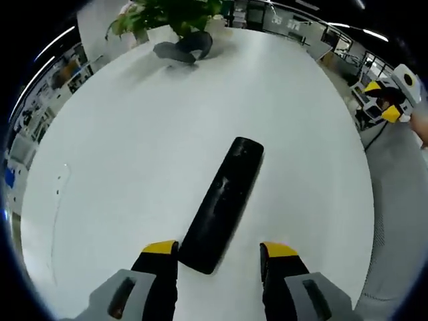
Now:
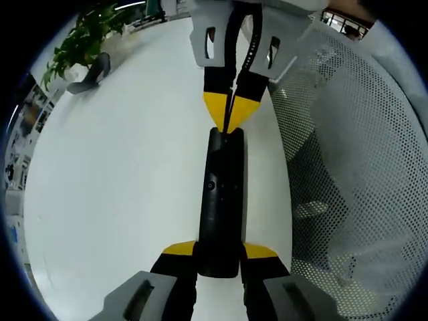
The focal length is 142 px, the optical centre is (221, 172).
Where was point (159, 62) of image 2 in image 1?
[280, 78]
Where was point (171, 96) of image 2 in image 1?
[319, 132]
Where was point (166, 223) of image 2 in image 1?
[330, 250]
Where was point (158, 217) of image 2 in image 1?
[326, 245]
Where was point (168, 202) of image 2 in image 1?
[333, 232]
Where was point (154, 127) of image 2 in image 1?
[316, 160]
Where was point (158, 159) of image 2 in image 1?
[327, 195]
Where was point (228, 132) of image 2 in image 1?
moved
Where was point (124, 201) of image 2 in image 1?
[297, 231]
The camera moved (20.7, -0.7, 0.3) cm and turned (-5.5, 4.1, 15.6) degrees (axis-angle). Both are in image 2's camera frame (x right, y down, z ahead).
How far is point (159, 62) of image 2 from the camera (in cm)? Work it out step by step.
Same point in image 1: (280, 78)
Lens distortion: too large to triangulate
Depth by eye ≈ 24.3 cm
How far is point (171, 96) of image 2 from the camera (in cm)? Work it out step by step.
Same point in image 1: (319, 132)
Lens distortion: too large to triangulate
Depth by eye ≈ 19.3 cm
